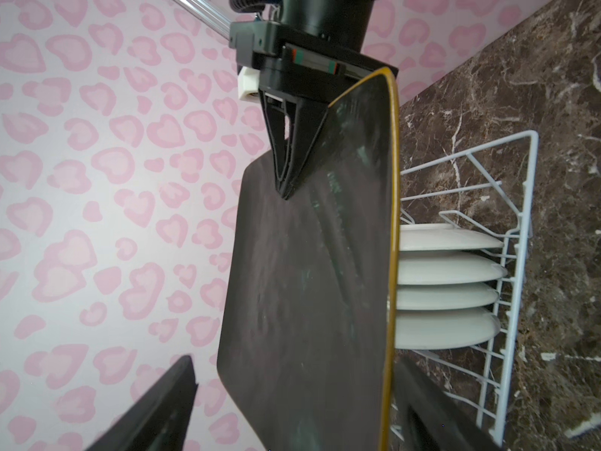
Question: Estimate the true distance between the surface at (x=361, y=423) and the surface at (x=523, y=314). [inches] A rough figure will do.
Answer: 11 in

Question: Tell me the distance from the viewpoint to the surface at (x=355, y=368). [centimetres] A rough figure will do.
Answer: 11 cm

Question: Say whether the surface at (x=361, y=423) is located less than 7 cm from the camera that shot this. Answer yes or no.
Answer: no

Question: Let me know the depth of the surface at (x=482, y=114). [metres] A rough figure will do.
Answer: 0.42 m

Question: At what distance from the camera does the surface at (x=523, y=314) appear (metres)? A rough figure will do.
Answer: 0.28 m

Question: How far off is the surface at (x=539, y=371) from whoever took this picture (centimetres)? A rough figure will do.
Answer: 25 cm

